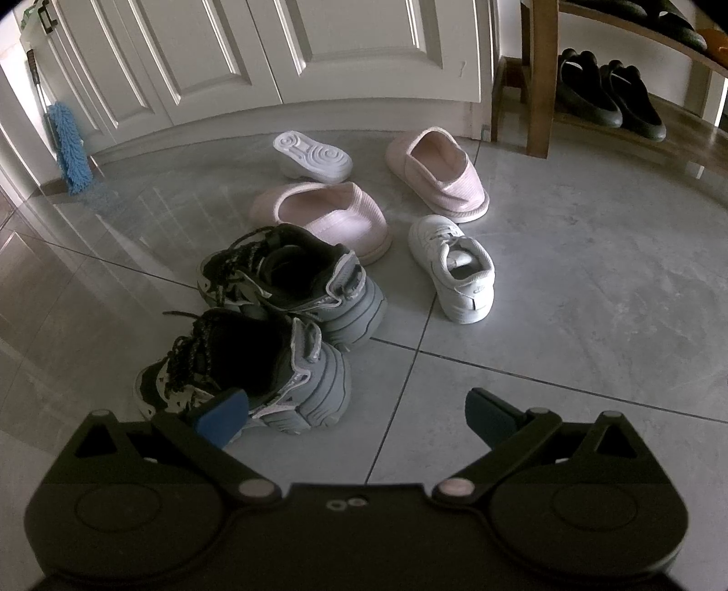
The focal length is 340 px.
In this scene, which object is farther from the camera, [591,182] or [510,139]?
[510,139]

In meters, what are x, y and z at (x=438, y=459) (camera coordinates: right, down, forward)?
(0.067, 0.129, 0.268)

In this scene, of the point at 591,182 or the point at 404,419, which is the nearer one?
the point at 404,419

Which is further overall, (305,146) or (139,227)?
(139,227)

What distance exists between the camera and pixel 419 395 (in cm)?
30.5

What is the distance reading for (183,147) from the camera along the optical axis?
78.1cm

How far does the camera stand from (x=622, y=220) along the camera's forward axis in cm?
37.3

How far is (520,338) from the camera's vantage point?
12.39 inches

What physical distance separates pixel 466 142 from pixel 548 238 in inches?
9.99

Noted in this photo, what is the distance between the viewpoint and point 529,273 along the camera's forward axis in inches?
13.95

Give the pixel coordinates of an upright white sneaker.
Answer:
(455, 268)

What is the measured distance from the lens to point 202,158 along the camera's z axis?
27.01 inches

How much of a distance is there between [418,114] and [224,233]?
39.2cm

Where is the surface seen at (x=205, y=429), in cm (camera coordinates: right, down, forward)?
(-5.1, 3.9, 9.8)

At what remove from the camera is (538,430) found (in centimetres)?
8.0

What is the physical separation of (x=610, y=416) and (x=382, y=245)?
1.126 ft

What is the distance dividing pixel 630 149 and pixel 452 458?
68.1cm

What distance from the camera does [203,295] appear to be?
1.249 feet
